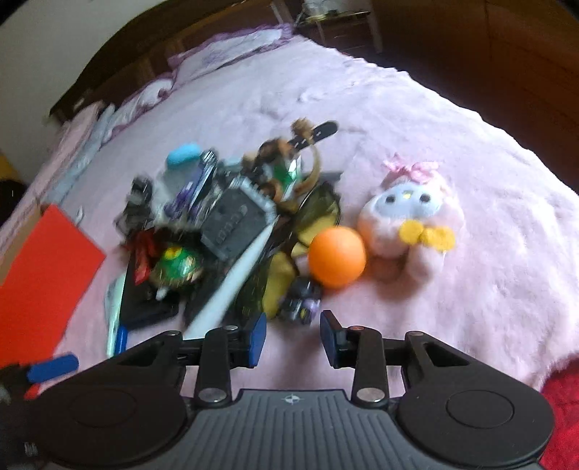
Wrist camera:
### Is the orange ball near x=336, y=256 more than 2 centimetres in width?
yes

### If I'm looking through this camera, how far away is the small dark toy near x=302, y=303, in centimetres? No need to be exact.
18

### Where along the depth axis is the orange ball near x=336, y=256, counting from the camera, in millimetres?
176

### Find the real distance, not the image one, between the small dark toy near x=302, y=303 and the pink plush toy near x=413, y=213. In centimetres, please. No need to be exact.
9

